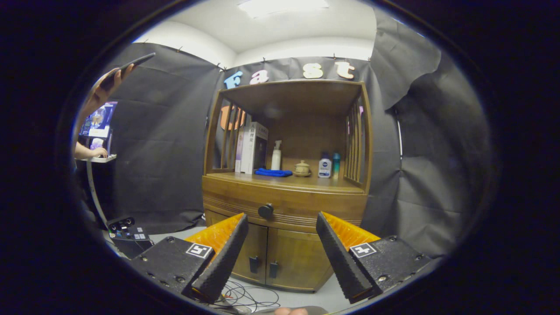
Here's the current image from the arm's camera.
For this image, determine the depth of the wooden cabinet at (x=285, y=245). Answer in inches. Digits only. 14.4
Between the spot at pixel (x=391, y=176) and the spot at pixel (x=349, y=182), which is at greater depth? spot at pixel (x=391, y=176)
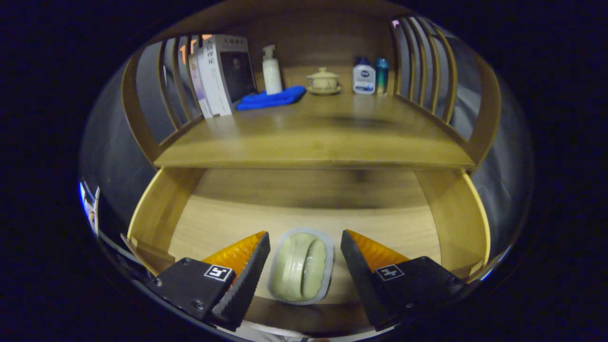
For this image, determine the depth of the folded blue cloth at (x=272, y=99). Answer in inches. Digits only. 11.2
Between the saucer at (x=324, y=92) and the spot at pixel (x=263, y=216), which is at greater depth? saucer at (x=324, y=92)
